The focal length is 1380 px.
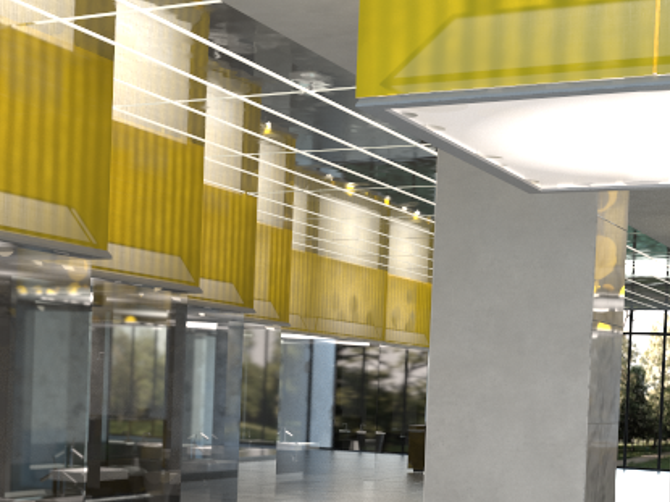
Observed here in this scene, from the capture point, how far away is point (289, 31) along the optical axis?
1101cm

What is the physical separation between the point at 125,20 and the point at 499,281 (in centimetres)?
449

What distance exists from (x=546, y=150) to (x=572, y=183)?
4.55ft

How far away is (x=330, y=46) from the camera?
451 inches

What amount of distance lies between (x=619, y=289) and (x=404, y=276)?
2622 centimetres

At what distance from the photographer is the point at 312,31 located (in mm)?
11012

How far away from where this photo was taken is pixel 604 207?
46.3 ft

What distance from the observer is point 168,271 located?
18.5m

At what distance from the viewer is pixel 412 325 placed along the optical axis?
41910 millimetres

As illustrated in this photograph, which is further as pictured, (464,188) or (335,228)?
(335,228)

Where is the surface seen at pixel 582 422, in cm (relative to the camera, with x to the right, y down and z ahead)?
(235, 167, 1366)

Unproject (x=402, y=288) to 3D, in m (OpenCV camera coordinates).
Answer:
(1.92, 1.13, 41.16)

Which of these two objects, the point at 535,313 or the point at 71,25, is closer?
the point at 71,25

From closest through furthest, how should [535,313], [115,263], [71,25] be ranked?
[71,25]
[535,313]
[115,263]

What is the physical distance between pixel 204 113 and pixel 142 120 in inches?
34.6

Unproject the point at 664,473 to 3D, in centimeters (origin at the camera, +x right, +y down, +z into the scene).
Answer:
(1152, 796, 5021)

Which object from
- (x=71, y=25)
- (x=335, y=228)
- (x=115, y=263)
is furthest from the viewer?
(x=335, y=228)

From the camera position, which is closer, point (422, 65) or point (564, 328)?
point (422, 65)

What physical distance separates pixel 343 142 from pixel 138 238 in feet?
10.4

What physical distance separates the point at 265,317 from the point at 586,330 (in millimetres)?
15202

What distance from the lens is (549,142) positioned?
8.73 m

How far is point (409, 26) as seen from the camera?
755cm

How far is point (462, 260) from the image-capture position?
14.3 meters
